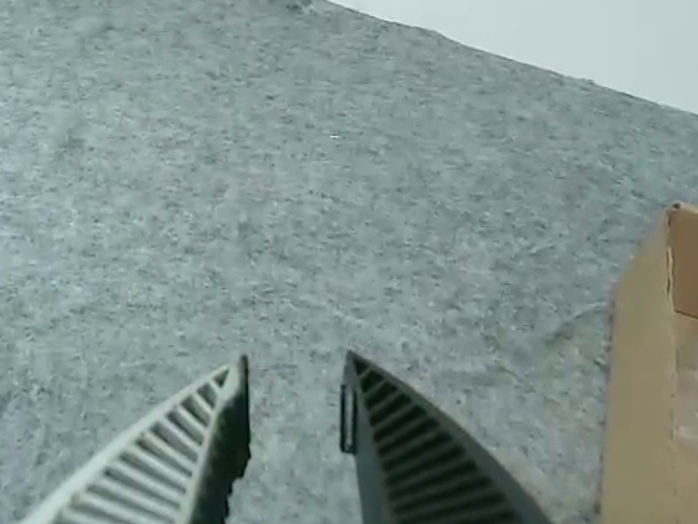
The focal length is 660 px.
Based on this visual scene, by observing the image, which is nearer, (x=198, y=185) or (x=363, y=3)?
(x=198, y=185)

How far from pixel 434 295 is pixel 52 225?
5.68 inches

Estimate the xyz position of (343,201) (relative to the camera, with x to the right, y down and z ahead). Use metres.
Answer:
(-0.002, -0.025, 0.272)

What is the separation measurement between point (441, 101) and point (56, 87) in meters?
0.18

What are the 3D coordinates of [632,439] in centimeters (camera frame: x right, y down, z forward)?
(9.1, 5.7, 21.7)

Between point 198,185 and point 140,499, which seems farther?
point 198,185

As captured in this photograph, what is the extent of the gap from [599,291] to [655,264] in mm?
25

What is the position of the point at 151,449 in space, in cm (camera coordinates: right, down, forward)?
(-3.0, 2.9, 10.0)

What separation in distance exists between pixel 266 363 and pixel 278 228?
6.0 centimetres

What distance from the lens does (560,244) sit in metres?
0.28

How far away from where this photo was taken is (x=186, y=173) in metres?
0.27

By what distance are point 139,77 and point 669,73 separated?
1.051ft

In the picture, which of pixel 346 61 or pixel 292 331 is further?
pixel 346 61

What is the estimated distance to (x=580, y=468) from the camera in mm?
222

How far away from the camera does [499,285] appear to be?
260 millimetres

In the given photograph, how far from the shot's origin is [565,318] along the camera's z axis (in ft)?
0.85

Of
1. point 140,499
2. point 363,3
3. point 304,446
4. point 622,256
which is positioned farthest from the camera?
point 363,3

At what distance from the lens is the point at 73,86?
0.29 meters

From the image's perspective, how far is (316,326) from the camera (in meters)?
0.23

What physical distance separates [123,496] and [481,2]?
0.40 m

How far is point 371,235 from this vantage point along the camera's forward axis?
26.3cm

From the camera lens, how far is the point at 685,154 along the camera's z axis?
1.126ft

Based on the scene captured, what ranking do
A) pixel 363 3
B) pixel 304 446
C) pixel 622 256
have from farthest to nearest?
1. pixel 363 3
2. pixel 622 256
3. pixel 304 446
